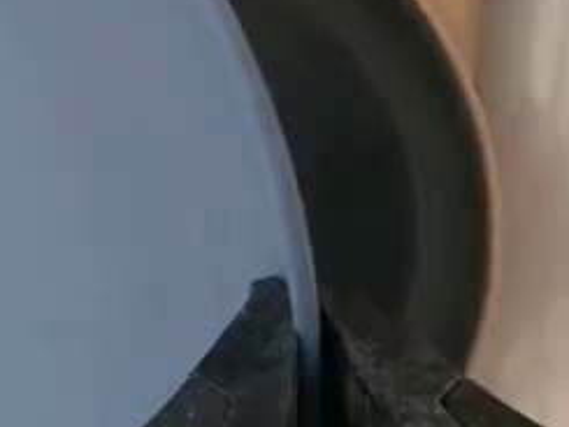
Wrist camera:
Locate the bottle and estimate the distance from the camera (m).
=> I don't see any bottle in this image.
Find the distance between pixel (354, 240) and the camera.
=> Its depth is about 0.220 m.
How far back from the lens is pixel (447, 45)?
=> Its depth is about 0.203 m.
